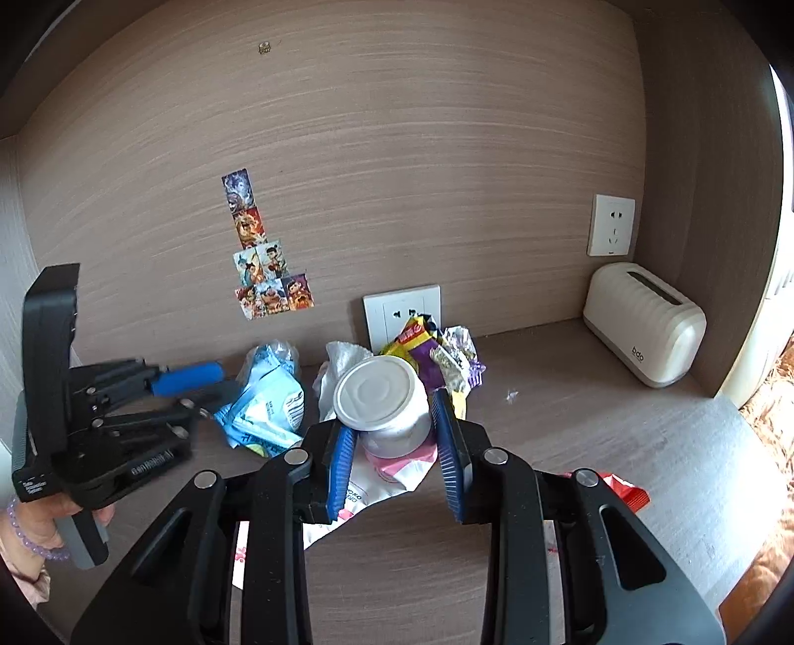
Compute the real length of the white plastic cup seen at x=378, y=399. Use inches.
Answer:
About 1.5 inches, I think.
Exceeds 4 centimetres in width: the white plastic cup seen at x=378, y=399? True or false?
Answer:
false
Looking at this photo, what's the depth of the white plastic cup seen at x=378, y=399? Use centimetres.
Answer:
About 10.0 centimetres from the camera.
